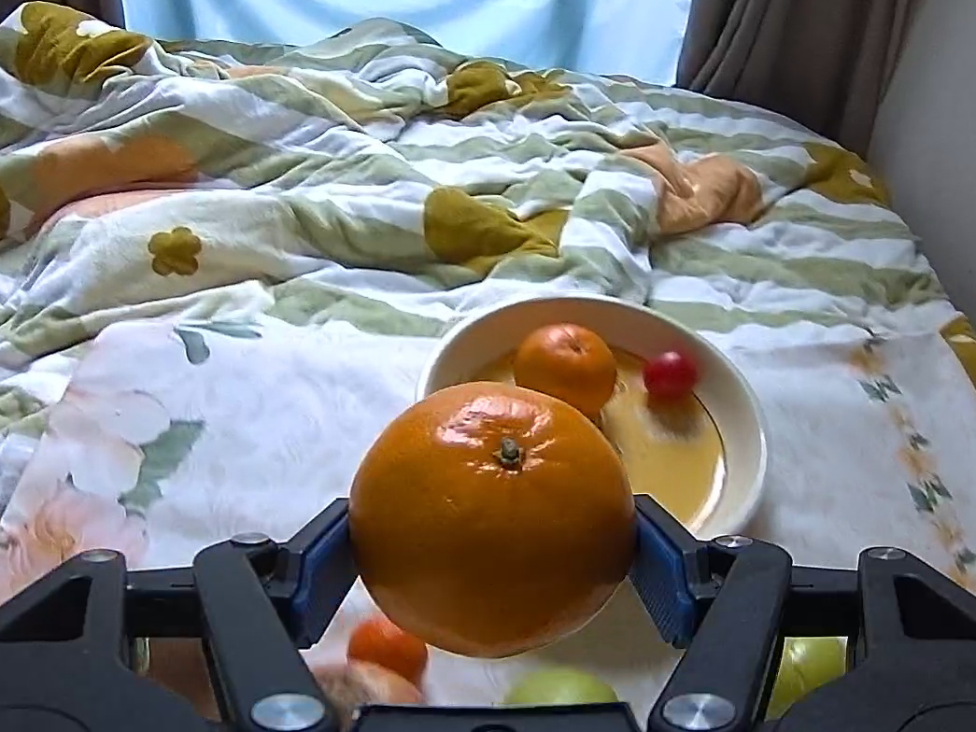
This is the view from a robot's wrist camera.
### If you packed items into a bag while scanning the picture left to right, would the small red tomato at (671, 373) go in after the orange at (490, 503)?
Yes.

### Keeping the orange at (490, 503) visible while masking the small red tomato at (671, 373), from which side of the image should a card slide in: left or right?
Right.

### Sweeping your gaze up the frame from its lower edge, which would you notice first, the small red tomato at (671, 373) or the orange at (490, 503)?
The orange.

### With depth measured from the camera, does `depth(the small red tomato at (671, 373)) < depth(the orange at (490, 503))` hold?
No.

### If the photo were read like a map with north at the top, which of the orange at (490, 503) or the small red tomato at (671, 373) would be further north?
The small red tomato.

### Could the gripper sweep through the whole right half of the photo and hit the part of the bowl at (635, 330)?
Yes.

